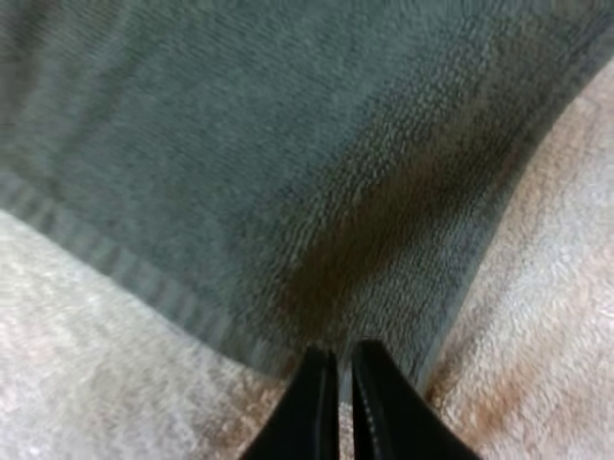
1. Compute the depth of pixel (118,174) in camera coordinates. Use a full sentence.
In camera coordinates, pixel (118,174) has a depth of 18.8 cm.
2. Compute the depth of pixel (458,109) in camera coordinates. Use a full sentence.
In camera coordinates, pixel (458,109) has a depth of 17.4 cm.
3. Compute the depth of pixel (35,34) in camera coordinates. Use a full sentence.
In camera coordinates, pixel (35,34) has a depth of 19.3 cm.
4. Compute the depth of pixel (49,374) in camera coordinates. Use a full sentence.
In camera coordinates, pixel (49,374) has a depth of 19.4 cm.
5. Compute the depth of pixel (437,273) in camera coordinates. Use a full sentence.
In camera coordinates, pixel (437,273) has a depth of 17.6 cm.
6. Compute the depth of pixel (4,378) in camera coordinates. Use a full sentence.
In camera coordinates, pixel (4,378) has a depth of 19.7 cm.
